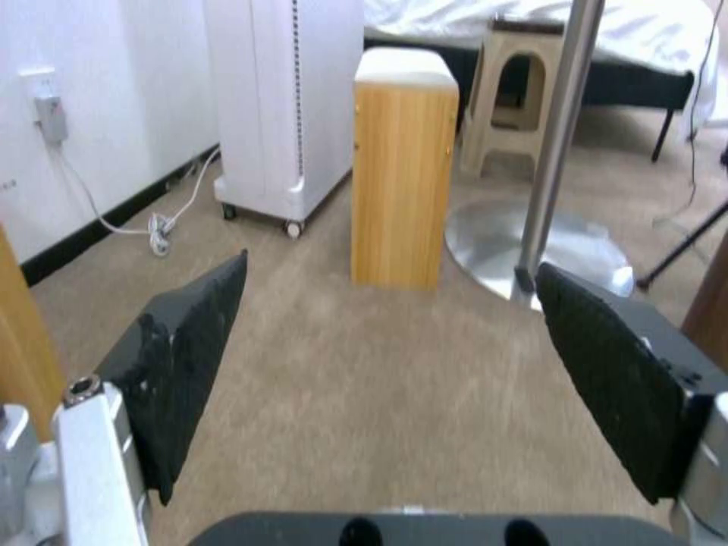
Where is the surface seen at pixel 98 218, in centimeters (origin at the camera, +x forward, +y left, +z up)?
(115.3, 83.0, 12.8)

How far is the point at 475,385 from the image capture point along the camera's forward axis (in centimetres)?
77.8

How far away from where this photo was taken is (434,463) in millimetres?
651

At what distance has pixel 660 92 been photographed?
1.637 meters

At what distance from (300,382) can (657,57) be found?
184.8cm

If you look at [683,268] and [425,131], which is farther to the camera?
[683,268]

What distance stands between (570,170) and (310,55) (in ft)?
3.899

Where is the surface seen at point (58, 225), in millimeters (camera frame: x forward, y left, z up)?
(1036, 863, 101)

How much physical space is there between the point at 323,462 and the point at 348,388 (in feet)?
0.475

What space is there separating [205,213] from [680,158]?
2.048m

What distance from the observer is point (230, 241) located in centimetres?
117.6

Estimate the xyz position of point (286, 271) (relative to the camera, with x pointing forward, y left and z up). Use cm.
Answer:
(106.4, 22.3, 0.6)

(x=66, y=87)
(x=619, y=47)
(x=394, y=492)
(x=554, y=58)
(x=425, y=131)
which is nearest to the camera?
(x=394, y=492)

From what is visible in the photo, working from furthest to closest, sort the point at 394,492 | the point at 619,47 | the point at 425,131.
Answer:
the point at 619,47 → the point at 425,131 → the point at 394,492

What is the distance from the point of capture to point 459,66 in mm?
1946

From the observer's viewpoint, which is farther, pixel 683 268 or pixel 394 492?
pixel 683 268

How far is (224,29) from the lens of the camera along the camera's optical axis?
0.997 meters

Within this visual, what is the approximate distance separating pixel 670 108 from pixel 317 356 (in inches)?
71.09

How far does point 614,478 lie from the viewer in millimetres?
635

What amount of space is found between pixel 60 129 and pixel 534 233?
4.436ft

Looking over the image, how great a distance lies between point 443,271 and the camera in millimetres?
1079

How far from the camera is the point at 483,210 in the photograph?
1313 millimetres
